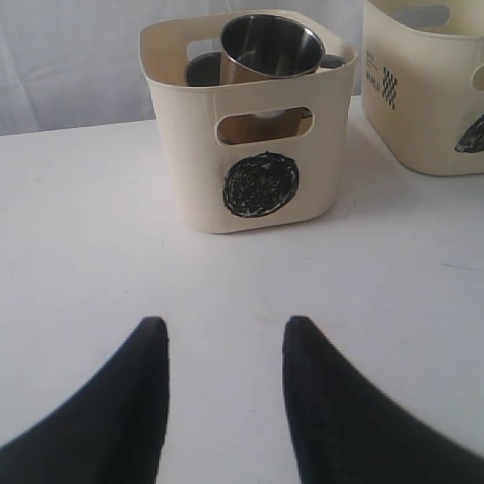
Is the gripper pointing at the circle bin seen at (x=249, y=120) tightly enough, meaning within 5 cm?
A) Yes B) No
A
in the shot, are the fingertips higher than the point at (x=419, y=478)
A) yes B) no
A
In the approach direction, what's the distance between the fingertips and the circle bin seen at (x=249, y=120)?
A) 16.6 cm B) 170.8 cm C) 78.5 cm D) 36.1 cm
D
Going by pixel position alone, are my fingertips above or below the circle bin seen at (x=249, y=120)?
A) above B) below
B
